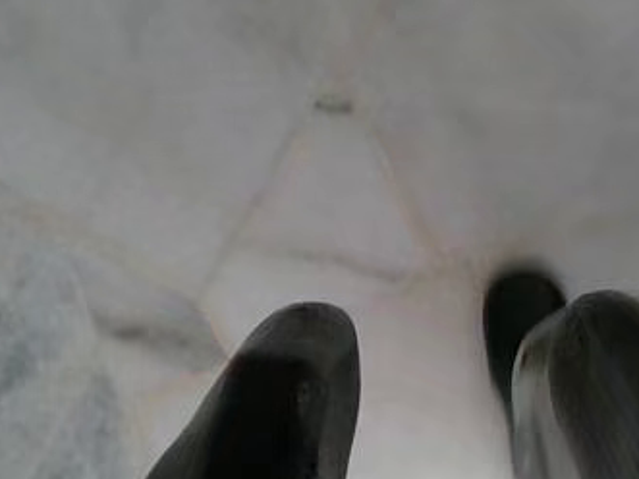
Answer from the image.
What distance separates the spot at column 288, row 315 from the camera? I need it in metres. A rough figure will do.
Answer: 0.09 m
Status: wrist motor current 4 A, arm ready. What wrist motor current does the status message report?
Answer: 4 A
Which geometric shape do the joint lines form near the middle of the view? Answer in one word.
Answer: Triangle
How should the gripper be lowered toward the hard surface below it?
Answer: Lower it slowly and gently so the fingertips don't scrape or strike the surface.
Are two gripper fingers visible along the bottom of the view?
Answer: Yes, two gripper fingers reach in from the bottom.
